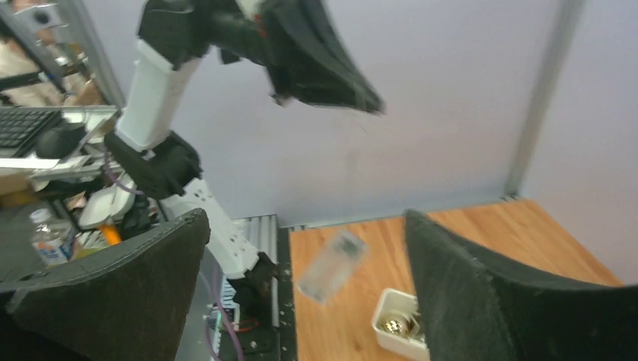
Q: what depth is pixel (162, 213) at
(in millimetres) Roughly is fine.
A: Approximately 569mm.
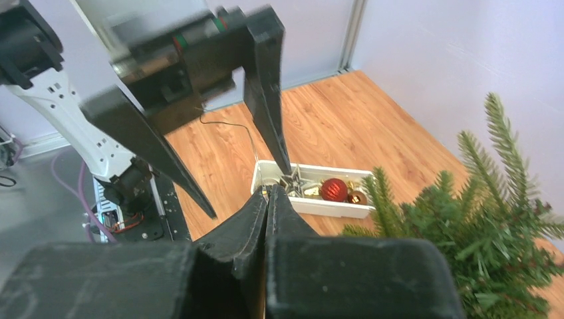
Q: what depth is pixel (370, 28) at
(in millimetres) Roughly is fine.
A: Approximately 902mm.
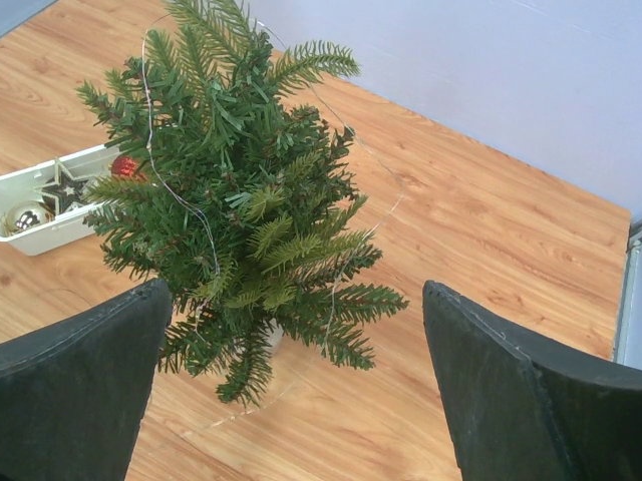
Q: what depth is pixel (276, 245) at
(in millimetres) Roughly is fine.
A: Approximately 238mm.
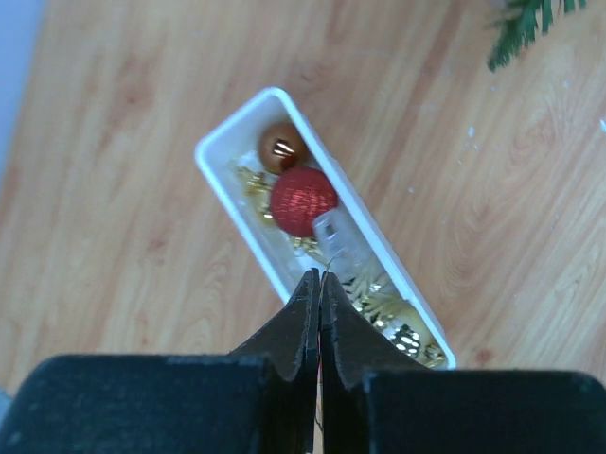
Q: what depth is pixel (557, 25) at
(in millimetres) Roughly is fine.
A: Approximately 314mm.
